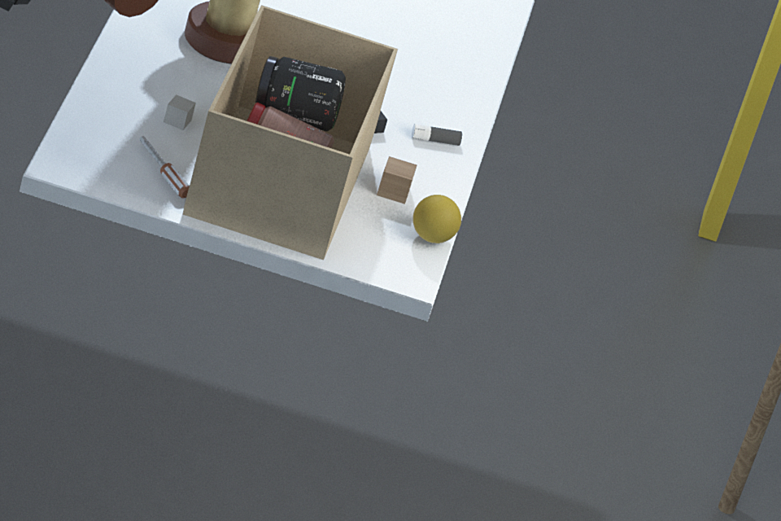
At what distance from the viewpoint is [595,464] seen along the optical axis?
5.64 m

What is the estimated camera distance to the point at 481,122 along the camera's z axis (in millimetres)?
5026

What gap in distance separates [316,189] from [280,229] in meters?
0.09

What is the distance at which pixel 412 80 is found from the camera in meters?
5.07

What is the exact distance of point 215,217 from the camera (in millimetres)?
4652

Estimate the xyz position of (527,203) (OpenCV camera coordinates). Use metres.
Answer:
(0.246, -0.101, 6.215)

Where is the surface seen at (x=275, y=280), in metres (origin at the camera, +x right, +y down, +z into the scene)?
(-0.194, 0.034, 5.842)

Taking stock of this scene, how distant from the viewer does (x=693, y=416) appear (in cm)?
581.5

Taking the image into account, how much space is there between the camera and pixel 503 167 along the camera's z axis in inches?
247.78

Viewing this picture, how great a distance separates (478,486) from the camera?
552.3cm

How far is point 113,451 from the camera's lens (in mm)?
5375

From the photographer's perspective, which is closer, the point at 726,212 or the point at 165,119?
the point at 165,119

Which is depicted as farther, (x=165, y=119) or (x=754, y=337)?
(x=754, y=337)

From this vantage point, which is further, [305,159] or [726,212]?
[726,212]

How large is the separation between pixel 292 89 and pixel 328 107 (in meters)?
0.05

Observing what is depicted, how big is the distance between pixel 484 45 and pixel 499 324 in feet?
2.68

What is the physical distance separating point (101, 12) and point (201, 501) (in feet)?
4.48
